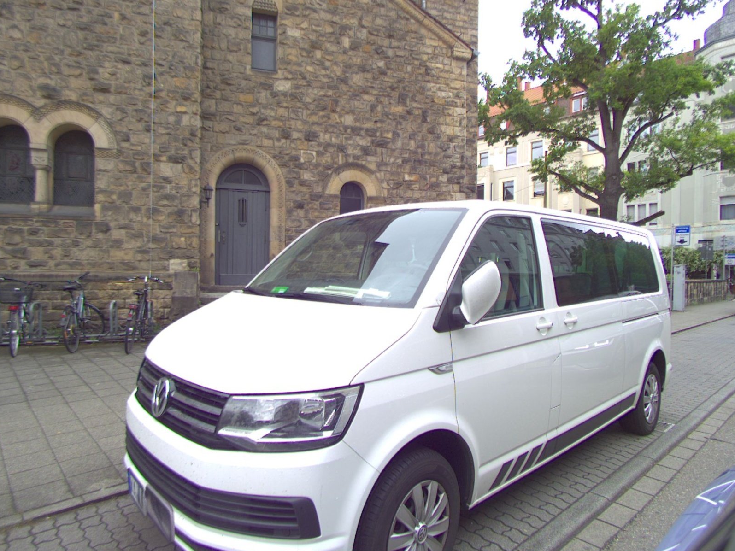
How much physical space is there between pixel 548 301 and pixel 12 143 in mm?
9604

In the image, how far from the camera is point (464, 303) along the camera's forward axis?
3.33 metres

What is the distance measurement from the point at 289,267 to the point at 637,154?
149 feet

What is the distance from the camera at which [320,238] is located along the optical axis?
11.9 feet

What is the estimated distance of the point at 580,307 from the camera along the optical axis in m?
3.24

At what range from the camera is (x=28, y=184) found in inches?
323

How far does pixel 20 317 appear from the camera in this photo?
6.54 meters

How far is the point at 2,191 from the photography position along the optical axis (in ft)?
26.3

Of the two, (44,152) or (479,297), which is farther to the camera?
(44,152)

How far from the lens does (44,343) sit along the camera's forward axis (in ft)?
23.9

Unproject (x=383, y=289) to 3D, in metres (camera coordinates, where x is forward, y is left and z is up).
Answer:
(2.35, -0.08, -0.07)

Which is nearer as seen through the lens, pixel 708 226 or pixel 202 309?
pixel 202 309

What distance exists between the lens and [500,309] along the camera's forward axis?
3.08m

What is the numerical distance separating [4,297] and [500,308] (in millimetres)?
6847

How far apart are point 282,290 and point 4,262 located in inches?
297

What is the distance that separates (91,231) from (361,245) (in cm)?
649

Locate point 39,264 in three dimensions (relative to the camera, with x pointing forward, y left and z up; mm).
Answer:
(7906, 5887, 186)

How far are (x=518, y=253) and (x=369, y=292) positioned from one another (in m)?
1.31

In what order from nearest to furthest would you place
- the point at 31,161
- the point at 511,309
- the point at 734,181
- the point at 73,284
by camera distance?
the point at 511,309 → the point at 73,284 → the point at 31,161 → the point at 734,181

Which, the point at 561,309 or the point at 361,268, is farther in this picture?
the point at 361,268

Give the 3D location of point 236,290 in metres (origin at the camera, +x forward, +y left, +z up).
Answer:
(3.30, 0.96, -0.10)

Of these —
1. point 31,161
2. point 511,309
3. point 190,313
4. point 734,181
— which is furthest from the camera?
point 734,181

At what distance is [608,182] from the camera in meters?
27.4
